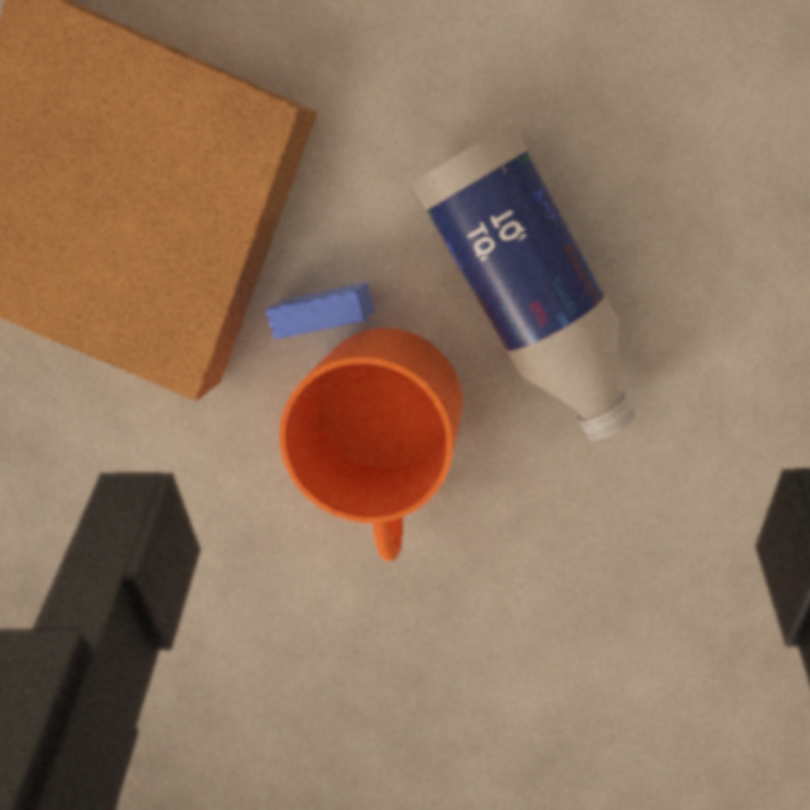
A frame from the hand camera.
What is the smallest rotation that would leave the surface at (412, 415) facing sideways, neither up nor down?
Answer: ~90 deg
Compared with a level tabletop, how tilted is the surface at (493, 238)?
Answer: ~9 deg
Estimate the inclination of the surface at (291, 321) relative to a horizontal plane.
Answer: ~0 deg
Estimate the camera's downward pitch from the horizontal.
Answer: ~72 deg
